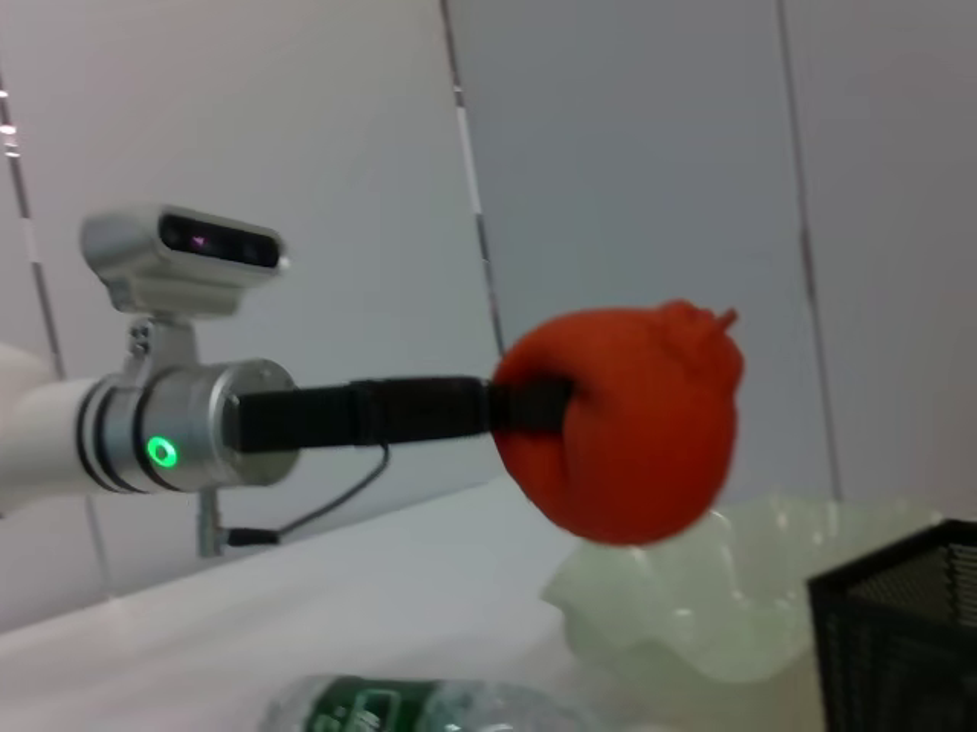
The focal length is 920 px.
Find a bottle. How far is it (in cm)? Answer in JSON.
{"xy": [316, 702], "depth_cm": 39.1}
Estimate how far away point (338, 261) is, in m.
0.872
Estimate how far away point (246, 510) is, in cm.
85.3
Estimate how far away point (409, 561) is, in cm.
73.9
